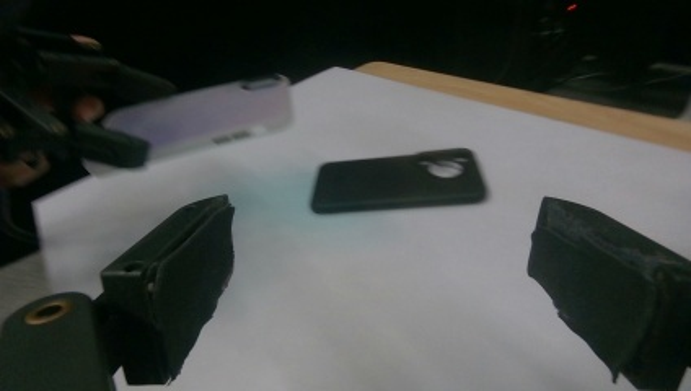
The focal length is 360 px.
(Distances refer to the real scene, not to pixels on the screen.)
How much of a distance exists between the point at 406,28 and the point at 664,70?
1.204 m

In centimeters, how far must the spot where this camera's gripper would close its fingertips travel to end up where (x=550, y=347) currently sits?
17.0

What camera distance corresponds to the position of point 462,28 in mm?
1423

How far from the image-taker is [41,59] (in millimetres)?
235

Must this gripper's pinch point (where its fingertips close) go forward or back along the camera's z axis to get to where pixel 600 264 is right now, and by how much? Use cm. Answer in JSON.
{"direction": "back", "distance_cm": 4.1}

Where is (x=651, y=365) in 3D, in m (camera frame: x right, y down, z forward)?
(0.054, 0.030, 0.063)

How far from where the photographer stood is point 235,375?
0.748 ft

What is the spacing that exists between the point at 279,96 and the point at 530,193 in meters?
0.230

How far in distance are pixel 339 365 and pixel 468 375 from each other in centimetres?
7.7

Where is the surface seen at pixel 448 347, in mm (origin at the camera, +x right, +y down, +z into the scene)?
(64, 95, 218)

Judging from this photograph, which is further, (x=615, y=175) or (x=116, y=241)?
(x=116, y=241)

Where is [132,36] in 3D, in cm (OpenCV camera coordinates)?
(-50.2, -37.5, 83.2)

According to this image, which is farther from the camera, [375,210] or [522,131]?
[522,131]

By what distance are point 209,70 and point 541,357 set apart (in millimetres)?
1058

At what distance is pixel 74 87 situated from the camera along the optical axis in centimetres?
25.6

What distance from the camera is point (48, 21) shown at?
70.8 cm

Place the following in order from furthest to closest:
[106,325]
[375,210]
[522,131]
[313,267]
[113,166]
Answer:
1. [522,131]
2. [375,210]
3. [313,267]
4. [113,166]
5. [106,325]

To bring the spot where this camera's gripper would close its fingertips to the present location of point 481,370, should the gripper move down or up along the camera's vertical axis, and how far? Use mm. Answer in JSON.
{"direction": "down", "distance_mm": 96}

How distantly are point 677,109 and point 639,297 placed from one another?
191.1 centimetres

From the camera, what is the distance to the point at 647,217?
270 millimetres

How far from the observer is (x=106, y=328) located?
63 mm

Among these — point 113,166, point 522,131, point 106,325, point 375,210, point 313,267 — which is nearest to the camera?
point 106,325

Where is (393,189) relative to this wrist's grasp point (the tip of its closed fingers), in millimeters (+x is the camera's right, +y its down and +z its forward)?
(37, -11, 219)

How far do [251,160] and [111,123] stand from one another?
182 millimetres

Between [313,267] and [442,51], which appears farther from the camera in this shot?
[442,51]

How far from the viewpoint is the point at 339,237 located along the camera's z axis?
0.309 m

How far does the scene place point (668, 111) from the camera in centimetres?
142.7
